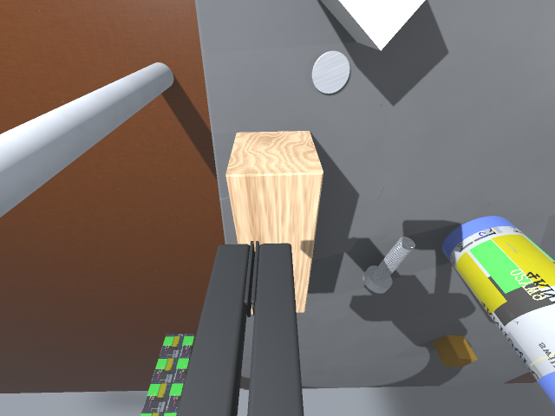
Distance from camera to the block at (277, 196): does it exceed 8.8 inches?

No.

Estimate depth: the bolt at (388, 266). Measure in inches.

Approximately 10.1 inches.

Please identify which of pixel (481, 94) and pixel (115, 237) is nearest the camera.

Pixel (481, 94).

